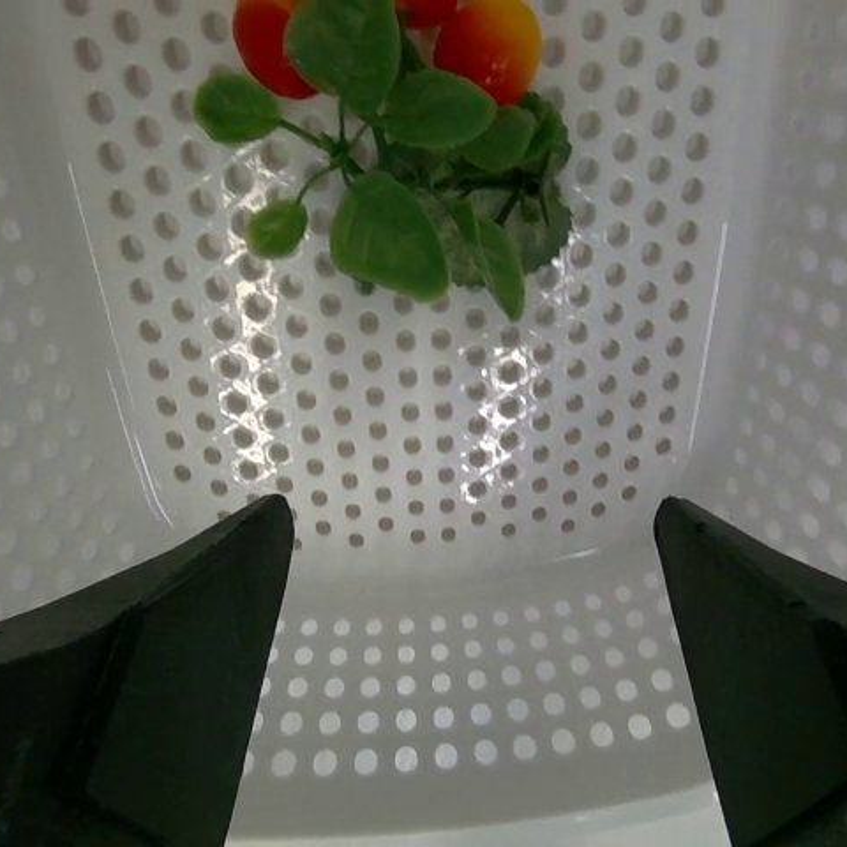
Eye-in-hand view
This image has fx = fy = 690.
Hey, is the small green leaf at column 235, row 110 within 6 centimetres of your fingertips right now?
No.
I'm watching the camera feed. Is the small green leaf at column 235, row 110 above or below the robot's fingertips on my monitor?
Above.
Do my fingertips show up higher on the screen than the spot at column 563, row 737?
Yes.
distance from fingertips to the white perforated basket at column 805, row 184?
5.0 inches.
